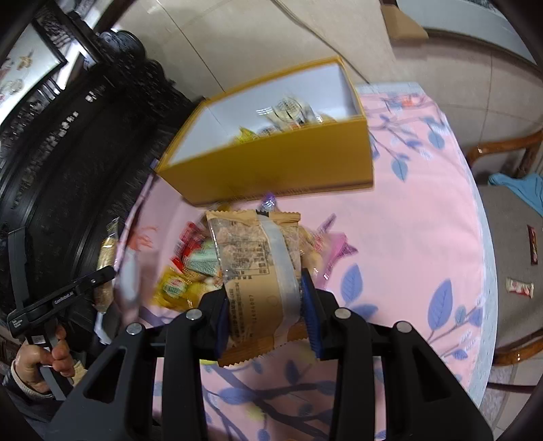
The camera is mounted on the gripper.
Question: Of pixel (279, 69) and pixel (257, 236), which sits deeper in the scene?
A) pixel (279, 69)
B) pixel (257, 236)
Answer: A) pixel (279, 69)

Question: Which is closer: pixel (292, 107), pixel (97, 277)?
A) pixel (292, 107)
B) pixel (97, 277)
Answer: B) pixel (97, 277)

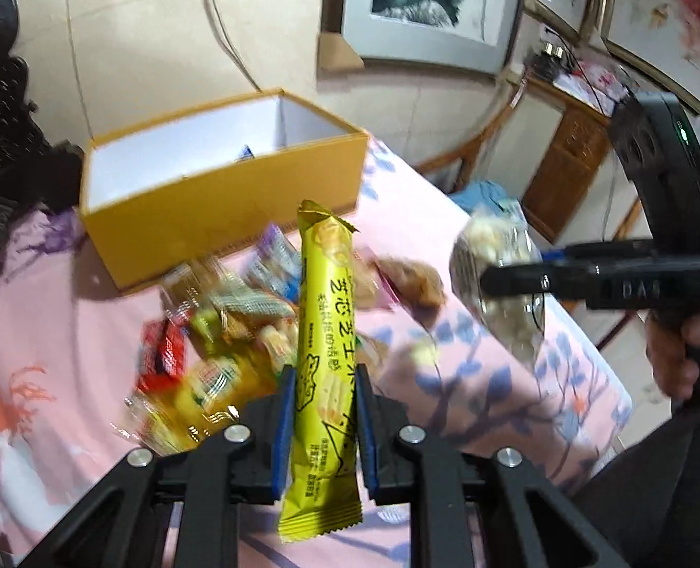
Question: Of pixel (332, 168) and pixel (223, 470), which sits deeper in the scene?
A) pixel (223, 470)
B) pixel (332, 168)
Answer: B) pixel (332, 168)

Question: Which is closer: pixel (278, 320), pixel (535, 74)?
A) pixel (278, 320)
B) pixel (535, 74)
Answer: A) pixel (278, 320)

